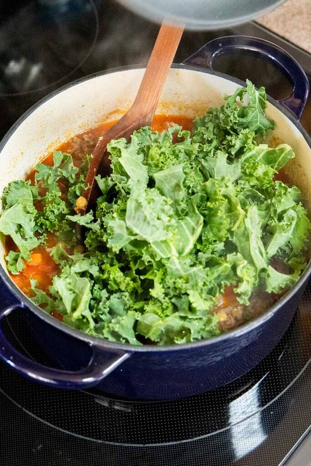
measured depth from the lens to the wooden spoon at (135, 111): 25 inches.
